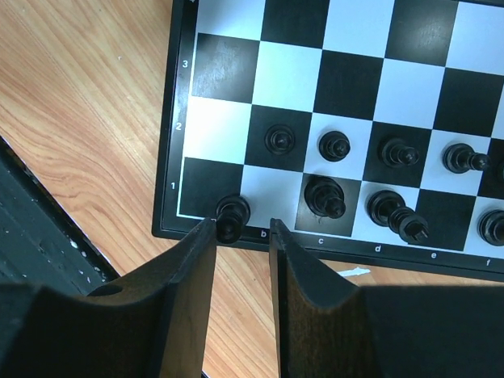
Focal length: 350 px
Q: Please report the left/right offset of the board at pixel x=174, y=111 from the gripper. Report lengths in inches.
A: left by 1.4
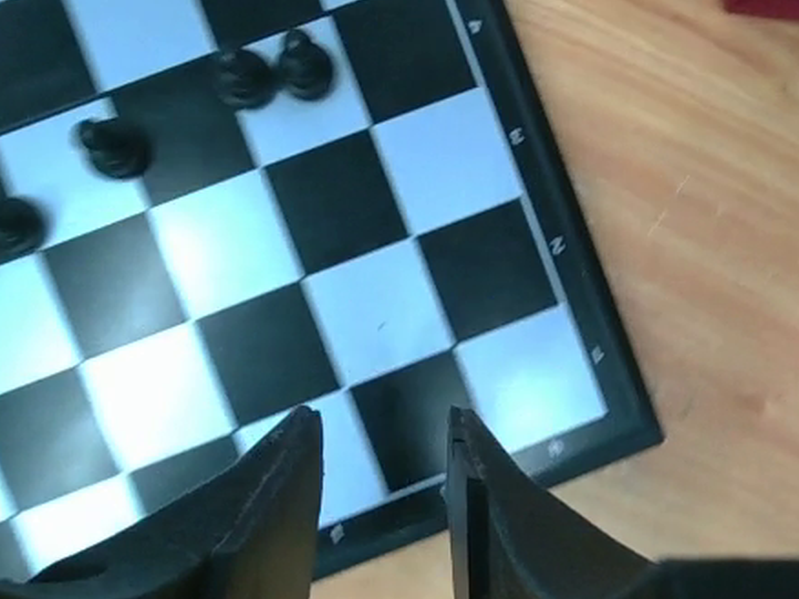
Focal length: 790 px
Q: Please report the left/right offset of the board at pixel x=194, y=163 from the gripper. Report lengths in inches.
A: left by 2.1
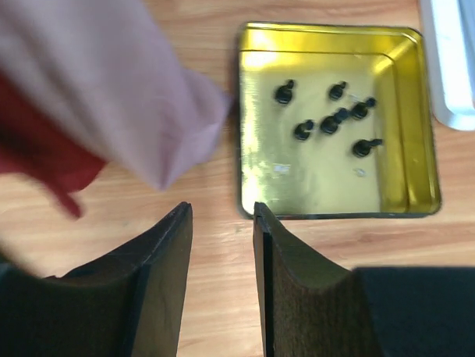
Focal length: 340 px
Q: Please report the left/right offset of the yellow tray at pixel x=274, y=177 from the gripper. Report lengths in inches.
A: right by 1.7
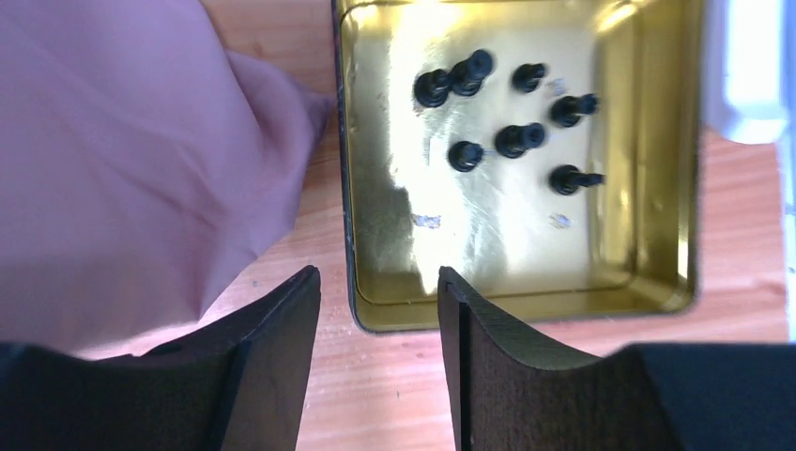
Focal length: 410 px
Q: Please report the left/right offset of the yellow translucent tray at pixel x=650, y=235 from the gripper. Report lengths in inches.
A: right by 5.9
